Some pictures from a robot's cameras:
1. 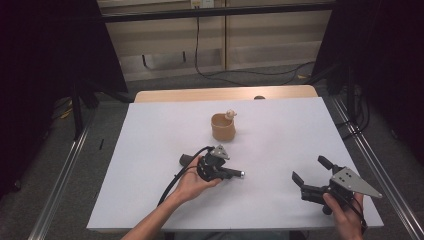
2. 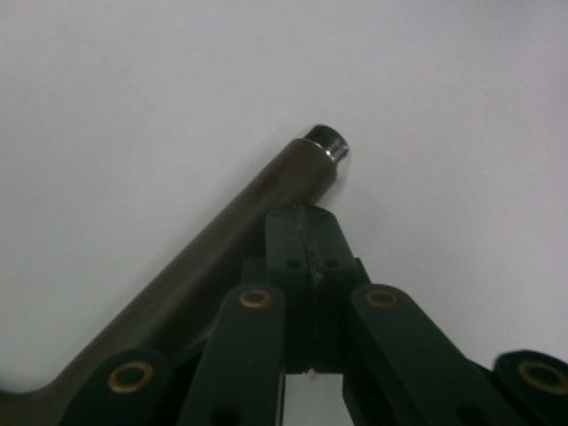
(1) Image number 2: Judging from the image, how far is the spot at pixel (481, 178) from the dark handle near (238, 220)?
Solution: 101 millimeters
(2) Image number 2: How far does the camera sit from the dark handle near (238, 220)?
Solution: 95 millimeters
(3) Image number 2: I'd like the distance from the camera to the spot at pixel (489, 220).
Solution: 141 millimeters
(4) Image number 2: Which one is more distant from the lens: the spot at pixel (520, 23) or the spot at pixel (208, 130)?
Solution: The spot at pixel (520, 23)
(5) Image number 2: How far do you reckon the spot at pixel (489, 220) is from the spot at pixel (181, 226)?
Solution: 107 millimeters
